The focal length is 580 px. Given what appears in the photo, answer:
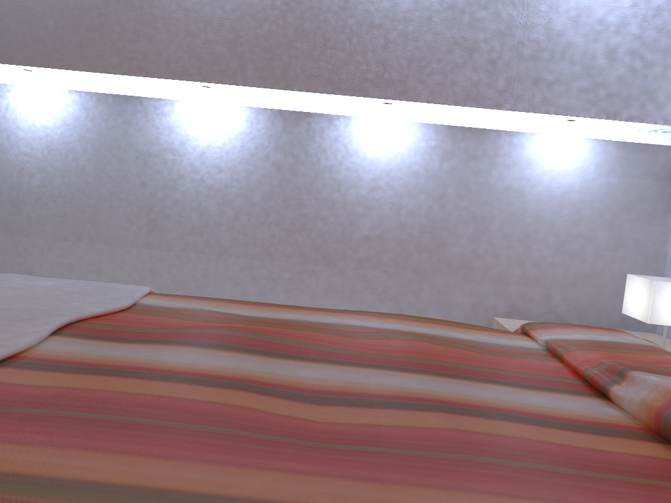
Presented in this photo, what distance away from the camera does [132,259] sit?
324 cm

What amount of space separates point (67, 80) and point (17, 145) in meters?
0.45

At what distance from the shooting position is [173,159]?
318 centimetres

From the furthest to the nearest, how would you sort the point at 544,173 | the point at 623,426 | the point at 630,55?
the point at 544,173 → the point at 630,55 → the point at 623,426

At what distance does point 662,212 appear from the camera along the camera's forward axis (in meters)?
3.12

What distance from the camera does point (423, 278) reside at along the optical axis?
3.19m

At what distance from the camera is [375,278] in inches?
126

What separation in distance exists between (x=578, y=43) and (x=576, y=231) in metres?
0.97

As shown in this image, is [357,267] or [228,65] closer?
[228,65]

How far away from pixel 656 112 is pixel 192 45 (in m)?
2.32

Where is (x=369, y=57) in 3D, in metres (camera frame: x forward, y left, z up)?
(2.89, -0.17, 0.96)

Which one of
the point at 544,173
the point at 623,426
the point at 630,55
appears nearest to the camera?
the point at 623,426

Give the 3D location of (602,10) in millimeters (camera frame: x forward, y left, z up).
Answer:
(2835, -1303, 1175)

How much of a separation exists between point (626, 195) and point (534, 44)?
0.97m

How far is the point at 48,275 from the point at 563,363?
281 centimetres

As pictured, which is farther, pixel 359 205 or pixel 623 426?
pixel 359 205

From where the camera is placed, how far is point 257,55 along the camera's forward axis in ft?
9.53

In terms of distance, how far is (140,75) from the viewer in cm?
293

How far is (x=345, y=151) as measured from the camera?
124 inches

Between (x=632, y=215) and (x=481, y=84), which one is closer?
(x=481, y=84)

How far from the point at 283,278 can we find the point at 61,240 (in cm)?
126

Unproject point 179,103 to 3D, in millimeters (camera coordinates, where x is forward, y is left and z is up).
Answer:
(3156, 845, 806)

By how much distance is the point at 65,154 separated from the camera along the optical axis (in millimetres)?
3198
